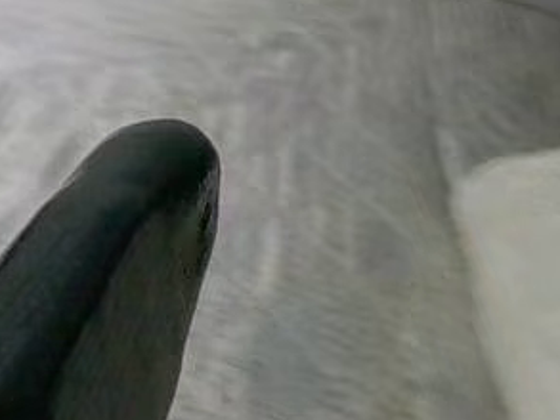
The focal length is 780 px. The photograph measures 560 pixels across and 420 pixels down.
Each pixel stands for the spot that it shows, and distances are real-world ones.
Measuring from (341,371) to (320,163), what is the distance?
26.9 centimetres

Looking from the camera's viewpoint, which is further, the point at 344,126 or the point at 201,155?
the point at 344,126

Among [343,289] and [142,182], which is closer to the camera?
[142,182]

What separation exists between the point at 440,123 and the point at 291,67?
198 millimetres

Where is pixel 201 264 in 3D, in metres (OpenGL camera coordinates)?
(-0.009, -0.007, -0.101)

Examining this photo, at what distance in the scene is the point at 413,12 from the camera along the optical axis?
1.194 m

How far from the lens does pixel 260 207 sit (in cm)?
74.5

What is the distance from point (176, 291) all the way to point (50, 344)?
0.026m

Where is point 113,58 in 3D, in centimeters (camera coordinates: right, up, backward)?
(-18.1, 16.9, -88.8)

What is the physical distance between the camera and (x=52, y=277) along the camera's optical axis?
0.232 feet

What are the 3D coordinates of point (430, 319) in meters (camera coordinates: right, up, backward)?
(0.133, -0.096, -0.681)

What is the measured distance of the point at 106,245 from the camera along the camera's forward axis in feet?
0.245

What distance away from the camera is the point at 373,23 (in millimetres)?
1124

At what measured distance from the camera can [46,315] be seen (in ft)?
0.221

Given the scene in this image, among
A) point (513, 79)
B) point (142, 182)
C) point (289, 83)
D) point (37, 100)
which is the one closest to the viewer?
point (142, 182)

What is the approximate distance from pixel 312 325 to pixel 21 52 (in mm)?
446

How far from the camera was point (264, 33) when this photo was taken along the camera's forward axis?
1021 millimetres

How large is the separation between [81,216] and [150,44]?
0.883 m

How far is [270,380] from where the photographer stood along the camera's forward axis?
593 mm

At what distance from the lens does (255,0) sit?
109.4cm

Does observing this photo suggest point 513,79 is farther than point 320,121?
Yes

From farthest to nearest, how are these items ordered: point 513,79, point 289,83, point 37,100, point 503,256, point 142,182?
point 513,79, point 289,83, point 37,100, point 503,256, point 142,182

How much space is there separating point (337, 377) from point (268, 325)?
0.224 ft
